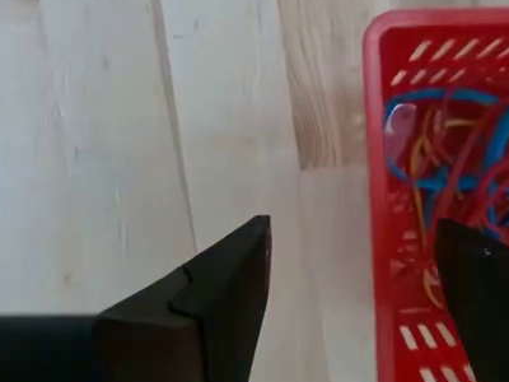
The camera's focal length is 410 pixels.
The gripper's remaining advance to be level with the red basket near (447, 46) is 1.2 inches.
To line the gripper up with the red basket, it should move 1.1 inches to the right and 1.8 inches up.
